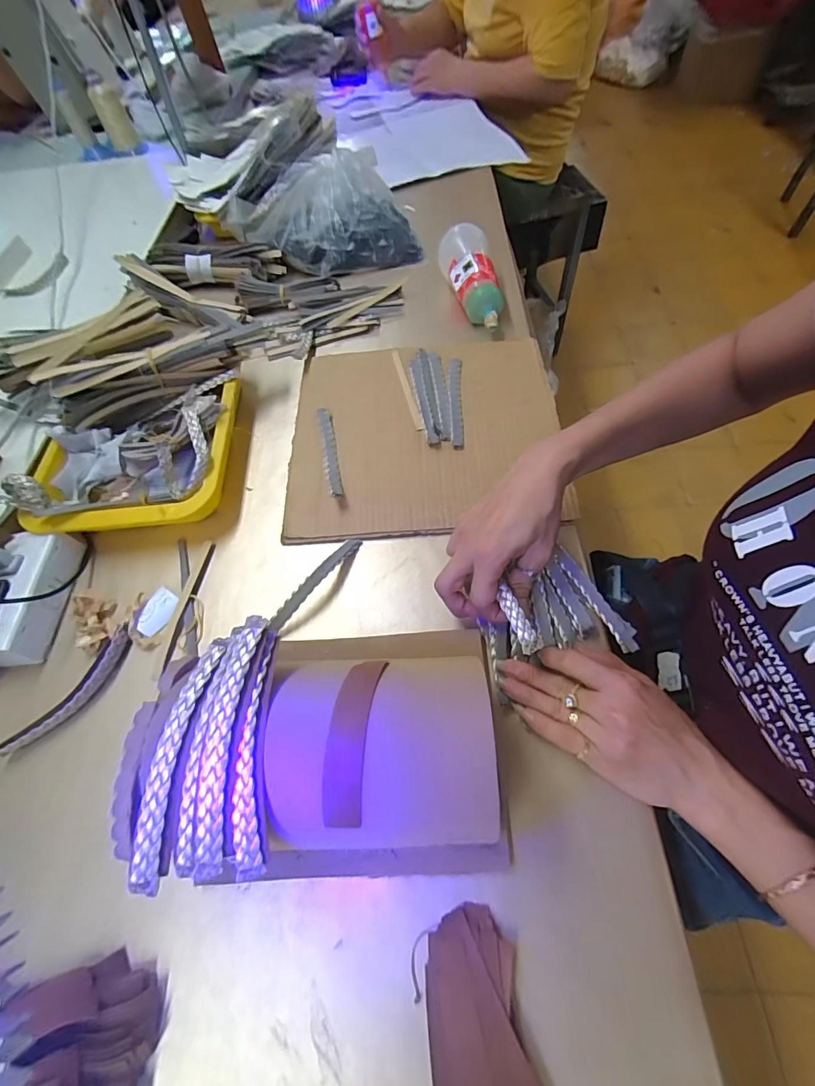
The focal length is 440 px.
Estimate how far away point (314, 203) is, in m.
0.600
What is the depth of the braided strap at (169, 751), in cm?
24.0
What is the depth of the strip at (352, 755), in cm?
24.8
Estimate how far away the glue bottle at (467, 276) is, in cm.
55.2
